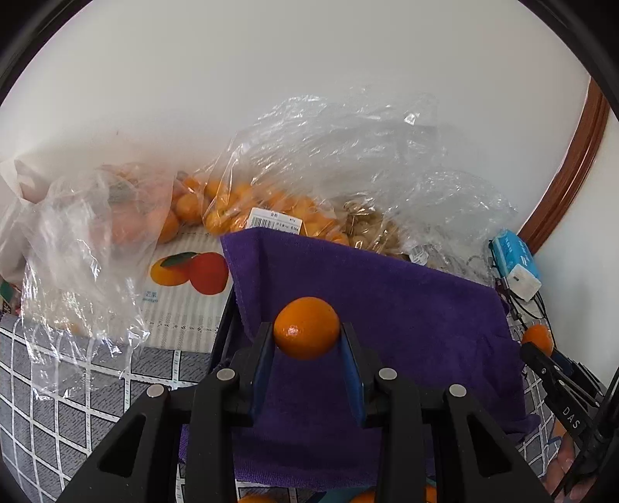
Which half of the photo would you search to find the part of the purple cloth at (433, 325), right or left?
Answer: right
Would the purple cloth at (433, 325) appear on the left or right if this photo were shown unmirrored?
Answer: right
